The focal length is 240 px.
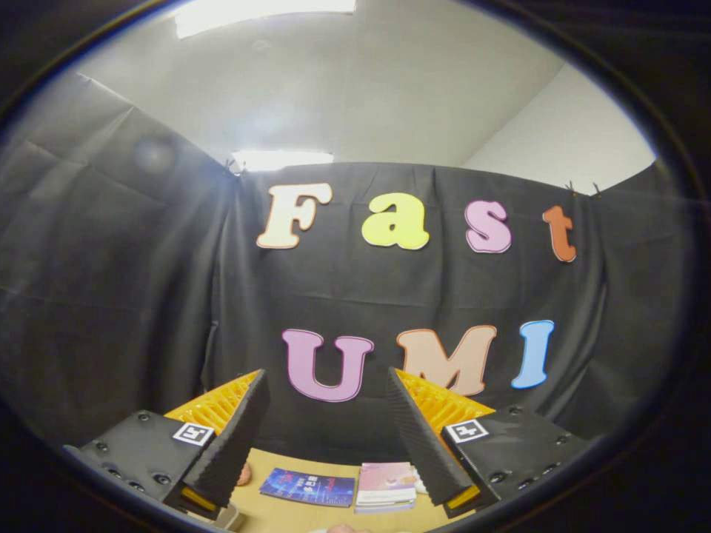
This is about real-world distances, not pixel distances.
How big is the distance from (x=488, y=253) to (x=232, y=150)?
315.3 cm

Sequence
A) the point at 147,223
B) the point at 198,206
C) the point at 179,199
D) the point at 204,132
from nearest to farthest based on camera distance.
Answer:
the point at 147,223
the point at 179,199
the point at 198,206
the point at 204,132

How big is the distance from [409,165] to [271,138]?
87.09 inches

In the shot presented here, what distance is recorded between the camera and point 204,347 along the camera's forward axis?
2.628 feet

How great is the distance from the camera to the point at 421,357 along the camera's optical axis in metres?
0.738

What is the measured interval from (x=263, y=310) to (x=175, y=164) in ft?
2.456

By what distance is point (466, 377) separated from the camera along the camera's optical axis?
0.699 meters

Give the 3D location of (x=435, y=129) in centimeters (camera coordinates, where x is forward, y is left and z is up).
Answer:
(216.1, -90.6, 171.9)

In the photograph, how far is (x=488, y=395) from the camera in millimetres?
668

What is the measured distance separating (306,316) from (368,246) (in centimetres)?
36.7

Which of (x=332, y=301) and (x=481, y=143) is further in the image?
(x=481, y=143)

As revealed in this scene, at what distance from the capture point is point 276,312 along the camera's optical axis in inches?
34.02

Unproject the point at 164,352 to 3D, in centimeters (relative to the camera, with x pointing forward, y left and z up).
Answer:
(59.5, 65.9, -33.7)

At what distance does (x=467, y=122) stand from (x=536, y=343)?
246.7cm

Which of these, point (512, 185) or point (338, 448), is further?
point (512, 185)

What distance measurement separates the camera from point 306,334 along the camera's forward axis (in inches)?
32.40

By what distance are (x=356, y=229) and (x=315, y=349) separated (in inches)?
20.92

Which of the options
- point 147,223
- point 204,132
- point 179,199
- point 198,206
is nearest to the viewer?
point 147,223

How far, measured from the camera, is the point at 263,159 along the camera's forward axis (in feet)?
8.630

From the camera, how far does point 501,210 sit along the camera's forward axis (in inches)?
32.81

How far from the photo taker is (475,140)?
2192 millimetres

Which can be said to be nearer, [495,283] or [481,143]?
[495,283]

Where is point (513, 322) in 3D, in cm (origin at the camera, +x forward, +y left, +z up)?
(71.8, -57.5, -22.1)
